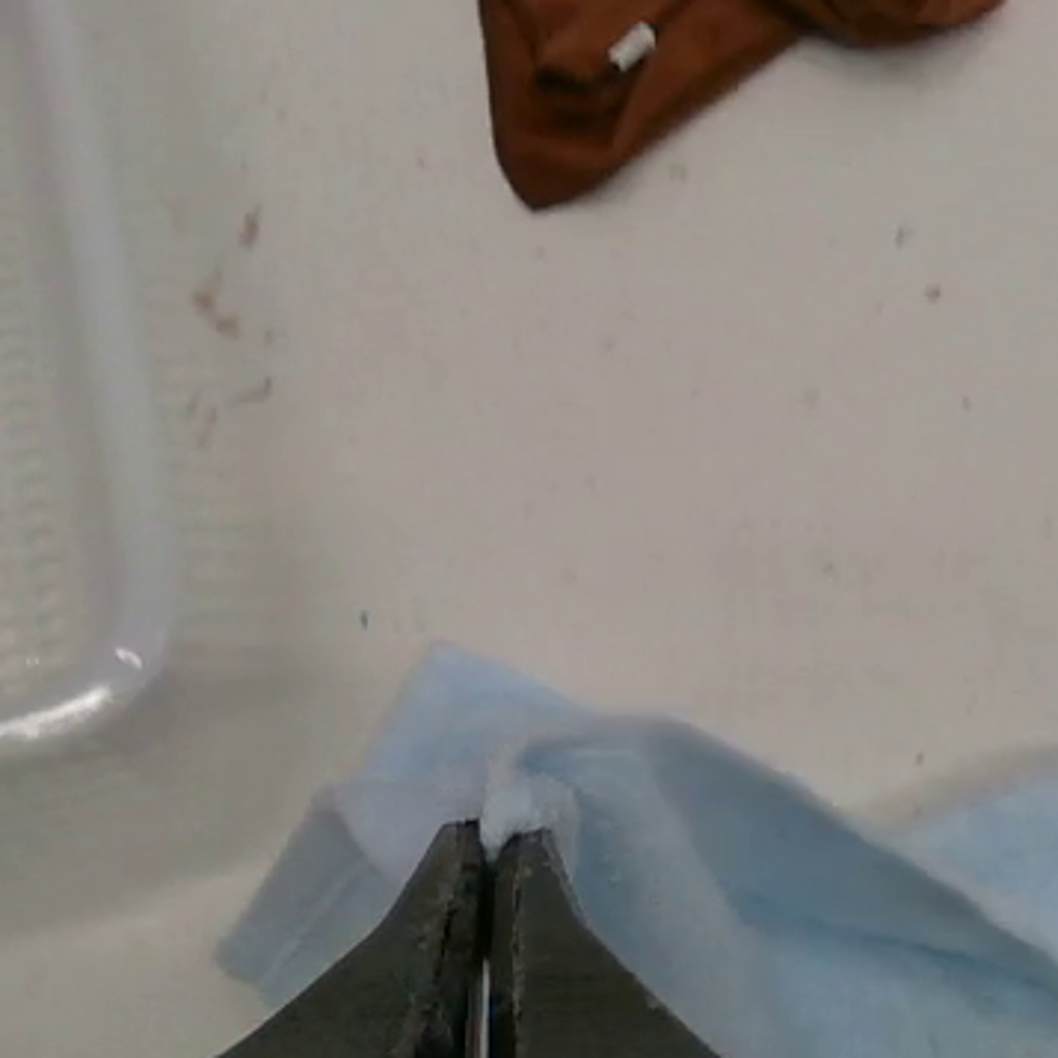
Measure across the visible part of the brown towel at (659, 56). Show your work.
Actual span ≈ 19.2 cm
Edge pixels: (490, 76), (972, 20)
Apparent span = sqrt((972 - 490)^2 + (76 - 20)^2) = 485 px
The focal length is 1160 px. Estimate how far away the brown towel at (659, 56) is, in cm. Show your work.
Depth = focal length * actual span / apparent span = 1160 * 19.2 / 485 = 45.9 cm
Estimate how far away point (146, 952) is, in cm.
33.6
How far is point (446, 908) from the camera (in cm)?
11.1
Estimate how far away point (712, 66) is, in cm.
44.1
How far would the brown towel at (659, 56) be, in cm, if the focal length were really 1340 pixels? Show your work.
Depth = focal length * actual span / apparent span = 1340 * 19.2 / 485 = 53.0 cm
